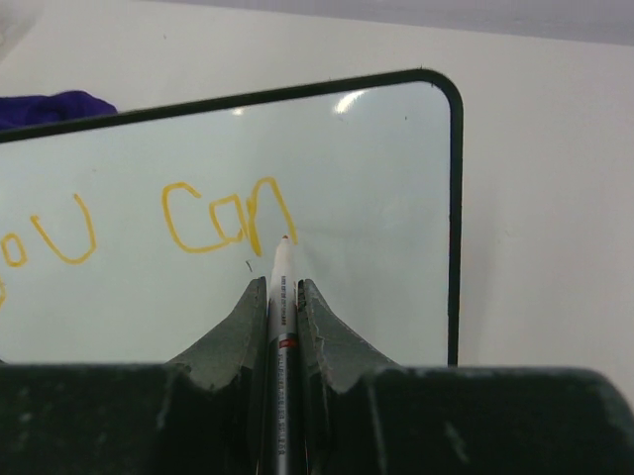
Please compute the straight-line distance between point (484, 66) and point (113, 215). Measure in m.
0.435 metres
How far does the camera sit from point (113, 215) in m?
0.202 metres
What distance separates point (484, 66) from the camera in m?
0.482 metres
